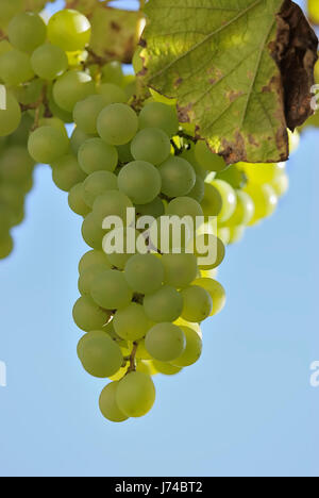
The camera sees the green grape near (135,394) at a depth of 336 millimetres.
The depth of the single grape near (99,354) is 338 millimetres.
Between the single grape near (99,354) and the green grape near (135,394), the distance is 18 millimetres.
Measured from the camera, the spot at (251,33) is 371 millimetres away.
